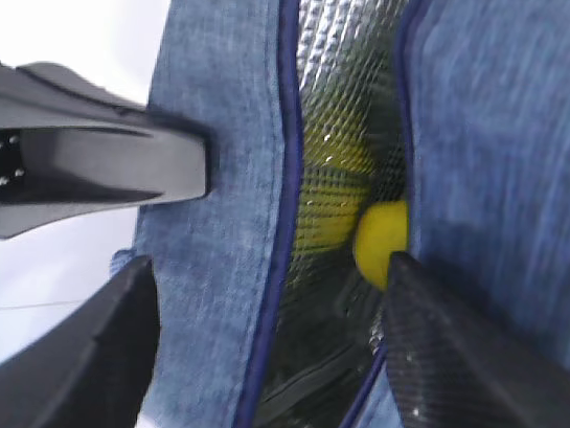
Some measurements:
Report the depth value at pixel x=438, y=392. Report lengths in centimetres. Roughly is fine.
I'd estimate 9 centimetres.
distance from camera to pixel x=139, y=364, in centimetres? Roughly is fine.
Approximately 11 centimetres.
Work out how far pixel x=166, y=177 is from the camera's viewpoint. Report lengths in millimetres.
It's about 153 millimetres away.
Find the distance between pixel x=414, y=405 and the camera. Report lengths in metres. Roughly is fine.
It's roughly 0.11 metres from the lens.
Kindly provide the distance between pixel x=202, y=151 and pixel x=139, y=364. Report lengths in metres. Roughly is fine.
Somewhere around 0.06 metres.
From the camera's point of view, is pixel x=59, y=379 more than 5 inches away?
no
